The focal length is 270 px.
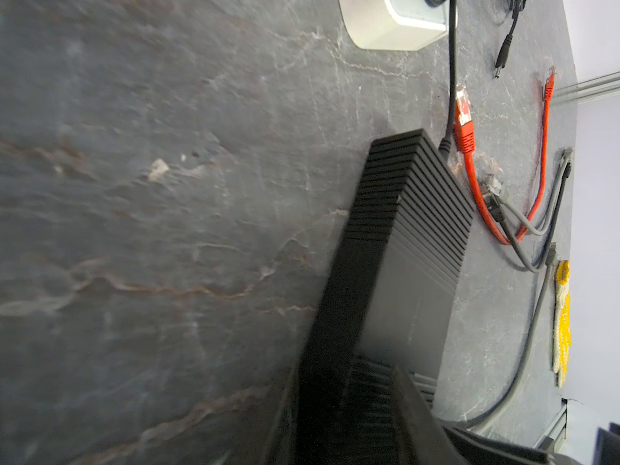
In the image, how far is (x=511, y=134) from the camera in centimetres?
26.5

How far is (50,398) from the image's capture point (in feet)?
0.221

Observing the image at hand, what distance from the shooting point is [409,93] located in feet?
0.489

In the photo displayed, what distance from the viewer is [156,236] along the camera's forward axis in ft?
0.257

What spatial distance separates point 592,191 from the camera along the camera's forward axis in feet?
1.907

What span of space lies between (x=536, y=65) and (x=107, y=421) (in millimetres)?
503

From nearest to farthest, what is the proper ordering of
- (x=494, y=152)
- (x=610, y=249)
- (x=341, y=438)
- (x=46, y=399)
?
(x=46, y=399) → (x=341, y=438) → (x=494, y=152) → (x=610, y=249)

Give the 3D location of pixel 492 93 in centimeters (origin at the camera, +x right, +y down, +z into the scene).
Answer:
(16.7, -11.9, 22.8)

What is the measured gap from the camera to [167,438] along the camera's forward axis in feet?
0.266

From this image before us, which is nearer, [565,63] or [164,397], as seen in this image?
[164,397]

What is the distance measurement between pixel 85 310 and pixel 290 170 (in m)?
0.069

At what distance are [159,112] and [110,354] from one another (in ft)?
0.197

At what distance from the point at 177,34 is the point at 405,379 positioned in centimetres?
11.7

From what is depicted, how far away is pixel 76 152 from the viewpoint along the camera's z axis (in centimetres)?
6.9

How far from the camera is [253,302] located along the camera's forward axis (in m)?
0.095

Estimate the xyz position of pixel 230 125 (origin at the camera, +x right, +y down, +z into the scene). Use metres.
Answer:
(-0.025, -0.032, 0.090)

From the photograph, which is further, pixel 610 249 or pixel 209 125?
pixel 610 249

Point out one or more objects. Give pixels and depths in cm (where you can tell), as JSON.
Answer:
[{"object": "red cable", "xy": [466, 132]}, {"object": "black lead", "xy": [452, 78], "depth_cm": 17.2}]
